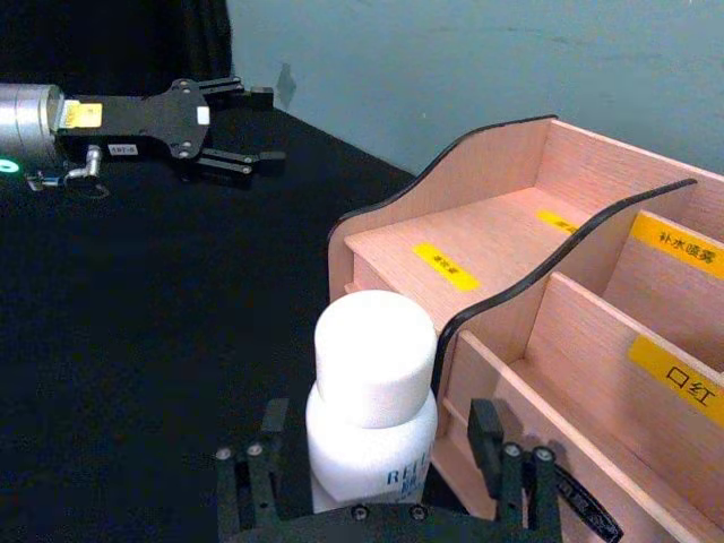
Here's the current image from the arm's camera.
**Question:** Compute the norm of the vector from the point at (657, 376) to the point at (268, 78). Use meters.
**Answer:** 0.796m

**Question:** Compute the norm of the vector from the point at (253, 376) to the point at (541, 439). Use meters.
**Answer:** 0.190m

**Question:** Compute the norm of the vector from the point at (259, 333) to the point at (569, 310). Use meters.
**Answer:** 0.214m

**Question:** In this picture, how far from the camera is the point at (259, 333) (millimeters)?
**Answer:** 334mm

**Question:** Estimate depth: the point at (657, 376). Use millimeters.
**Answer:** 184mm

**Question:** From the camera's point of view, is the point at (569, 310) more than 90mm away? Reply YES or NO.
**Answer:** YES

